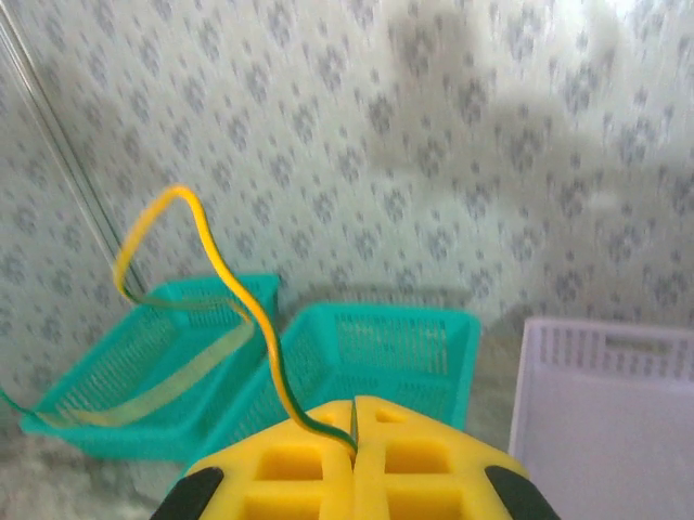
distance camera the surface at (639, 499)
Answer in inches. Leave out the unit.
16.3
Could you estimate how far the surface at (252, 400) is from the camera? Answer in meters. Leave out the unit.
0.510
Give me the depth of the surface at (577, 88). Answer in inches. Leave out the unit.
18.2
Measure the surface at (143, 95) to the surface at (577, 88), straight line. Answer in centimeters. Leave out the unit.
62.6
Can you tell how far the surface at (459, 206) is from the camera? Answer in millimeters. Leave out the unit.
581
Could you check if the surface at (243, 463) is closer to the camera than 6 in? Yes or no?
yes
